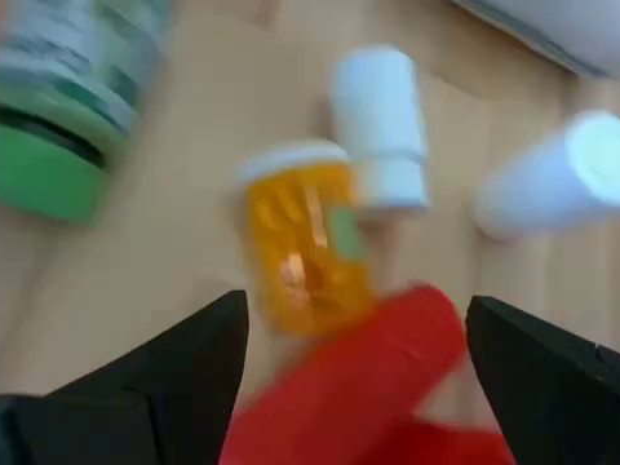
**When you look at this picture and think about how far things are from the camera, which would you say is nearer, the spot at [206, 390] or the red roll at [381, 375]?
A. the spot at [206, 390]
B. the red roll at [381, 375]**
A. the spot at [206, 390]

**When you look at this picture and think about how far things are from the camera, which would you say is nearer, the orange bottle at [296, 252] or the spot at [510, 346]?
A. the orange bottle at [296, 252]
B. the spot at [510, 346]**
B. the spot at [510, 346]

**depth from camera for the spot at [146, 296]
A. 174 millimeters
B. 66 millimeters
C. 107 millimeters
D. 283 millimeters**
A. 174 millimeters

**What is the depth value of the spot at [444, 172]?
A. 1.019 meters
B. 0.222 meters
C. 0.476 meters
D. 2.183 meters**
B. 0.222 meters

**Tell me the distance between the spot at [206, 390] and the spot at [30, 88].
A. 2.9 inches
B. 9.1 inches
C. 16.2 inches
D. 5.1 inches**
D. 5.1 inches

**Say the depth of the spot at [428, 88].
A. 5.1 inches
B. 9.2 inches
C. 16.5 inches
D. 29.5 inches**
B. 9.2 inches

